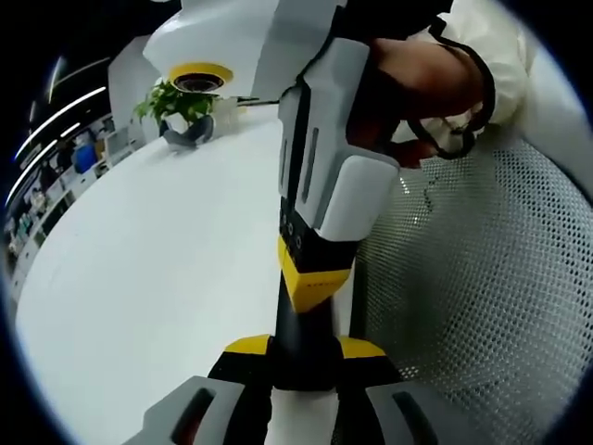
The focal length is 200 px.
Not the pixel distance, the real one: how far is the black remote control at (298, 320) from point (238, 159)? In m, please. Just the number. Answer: 0.352
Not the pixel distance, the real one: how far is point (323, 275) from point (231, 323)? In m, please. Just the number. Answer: 0.093
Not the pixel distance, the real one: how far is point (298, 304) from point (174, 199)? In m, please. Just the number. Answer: 0.283
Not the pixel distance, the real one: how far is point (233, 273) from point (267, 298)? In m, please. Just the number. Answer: 0.042
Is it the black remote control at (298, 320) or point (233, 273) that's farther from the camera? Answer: point (233, 273)
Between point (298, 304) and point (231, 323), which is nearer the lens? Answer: point (298, 304)
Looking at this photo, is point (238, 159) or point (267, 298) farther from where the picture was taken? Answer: point (238, 159)
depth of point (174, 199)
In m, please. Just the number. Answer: 0.263
